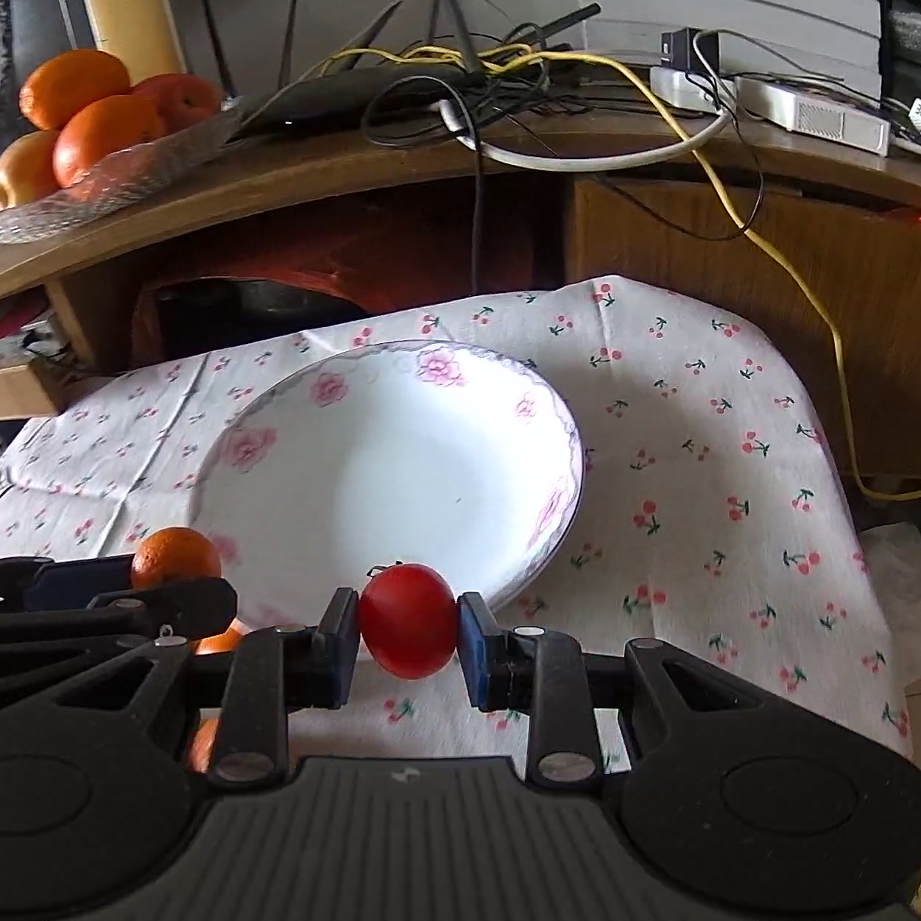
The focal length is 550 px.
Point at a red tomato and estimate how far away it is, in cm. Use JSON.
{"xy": [406, 611], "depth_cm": 12.8}
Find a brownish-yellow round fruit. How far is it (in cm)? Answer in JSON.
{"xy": [22, 180], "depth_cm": 27.6}
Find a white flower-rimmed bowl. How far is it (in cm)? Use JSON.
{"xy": [439, 455], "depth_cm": 26.7}
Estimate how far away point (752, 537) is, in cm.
20.1
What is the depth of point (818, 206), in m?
0.230
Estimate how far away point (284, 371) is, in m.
0.354
